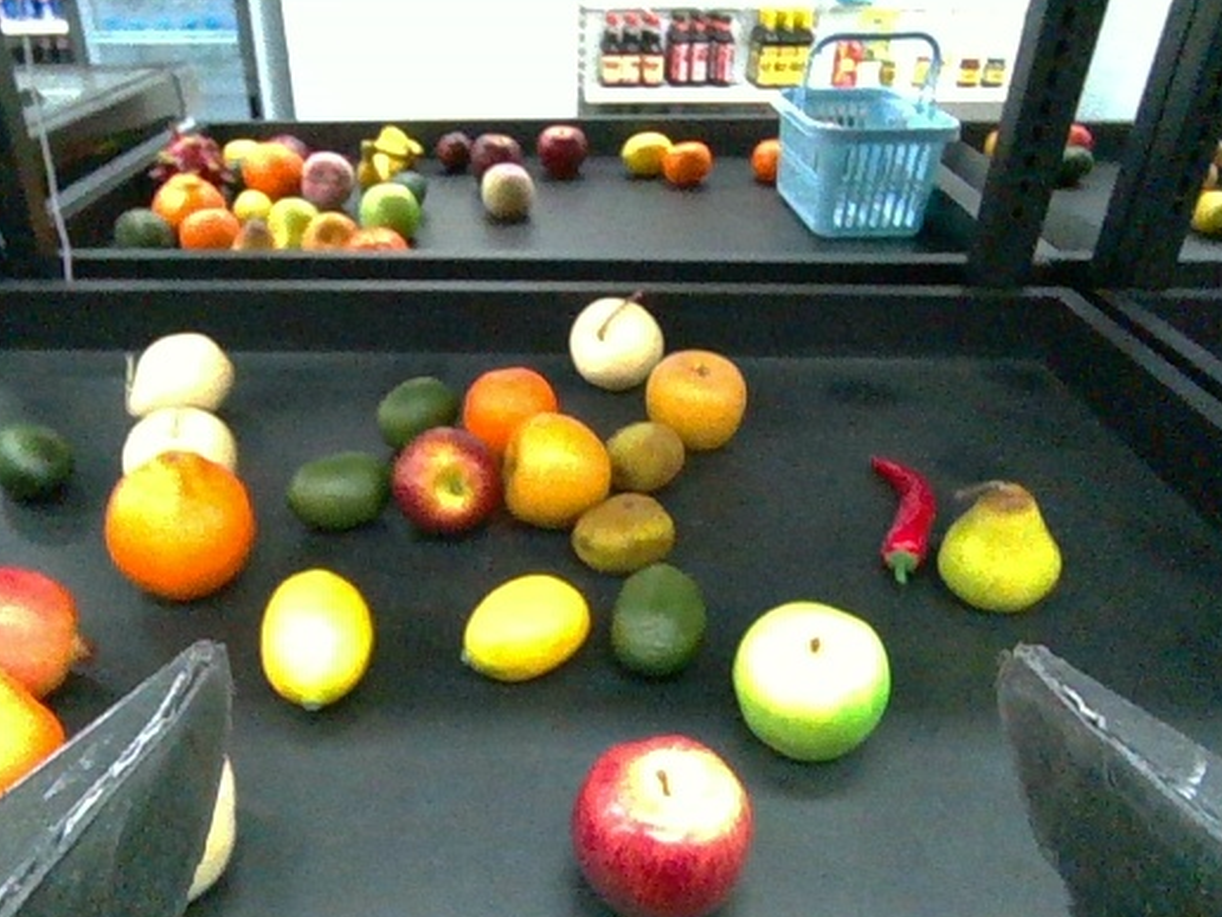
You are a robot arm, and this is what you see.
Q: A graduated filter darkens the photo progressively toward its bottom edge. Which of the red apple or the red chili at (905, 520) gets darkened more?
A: The red apple
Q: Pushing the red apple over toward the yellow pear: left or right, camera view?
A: Right
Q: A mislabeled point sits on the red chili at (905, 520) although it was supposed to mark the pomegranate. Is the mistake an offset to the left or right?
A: Right
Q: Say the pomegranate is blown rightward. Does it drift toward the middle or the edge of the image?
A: The middle
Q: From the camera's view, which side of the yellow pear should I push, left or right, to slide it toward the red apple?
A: Right
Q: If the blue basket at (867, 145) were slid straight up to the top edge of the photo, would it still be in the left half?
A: No
